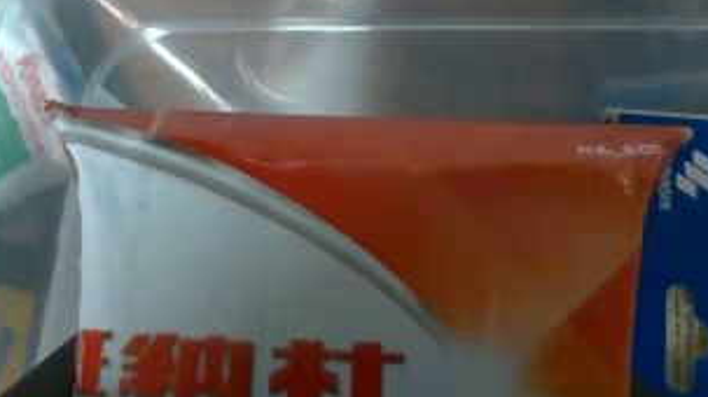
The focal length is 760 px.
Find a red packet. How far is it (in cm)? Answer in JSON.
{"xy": [356, 300], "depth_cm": 7.3}
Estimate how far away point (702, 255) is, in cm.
16.5
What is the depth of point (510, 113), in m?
0.19
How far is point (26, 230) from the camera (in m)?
0.14
